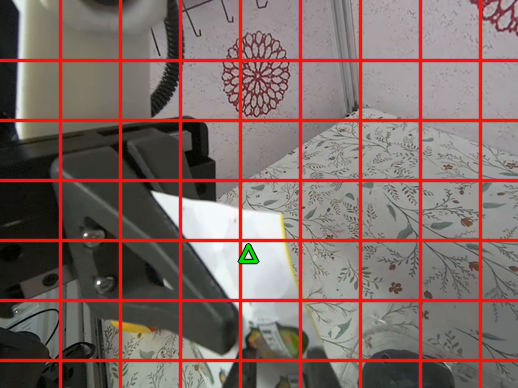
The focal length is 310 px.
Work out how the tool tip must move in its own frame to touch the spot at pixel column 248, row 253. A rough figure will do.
1 centimeter left, 4 centimeters up and 0 centimeters forward
